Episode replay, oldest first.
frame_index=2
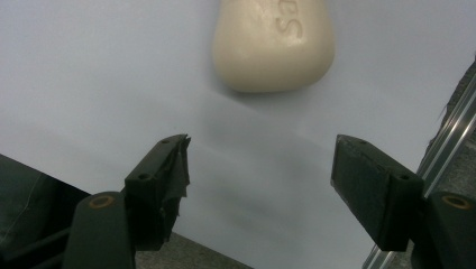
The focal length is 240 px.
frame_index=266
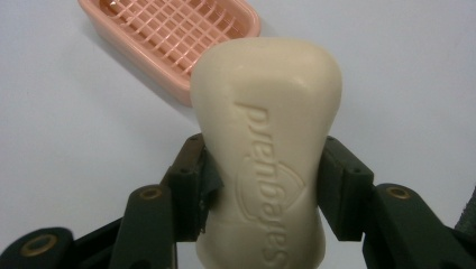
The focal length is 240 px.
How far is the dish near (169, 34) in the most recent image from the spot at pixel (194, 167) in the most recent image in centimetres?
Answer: 15.2 centimetres.
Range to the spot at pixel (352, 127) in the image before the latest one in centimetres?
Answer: 13.6 centimetres.
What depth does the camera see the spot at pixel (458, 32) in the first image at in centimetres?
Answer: 12.5 centimetres.
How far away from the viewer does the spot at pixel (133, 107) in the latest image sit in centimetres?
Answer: 19.3 centimetres.
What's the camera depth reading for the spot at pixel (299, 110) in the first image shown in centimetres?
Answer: 13.3 centimetres.
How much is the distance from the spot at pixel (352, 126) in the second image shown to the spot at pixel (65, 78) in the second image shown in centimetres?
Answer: 23.8 centimetres.
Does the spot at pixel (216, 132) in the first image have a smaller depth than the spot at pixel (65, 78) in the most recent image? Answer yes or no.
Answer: Yes.
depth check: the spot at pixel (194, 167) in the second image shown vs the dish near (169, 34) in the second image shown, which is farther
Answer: The dish near (169, 34) in the second image shown.
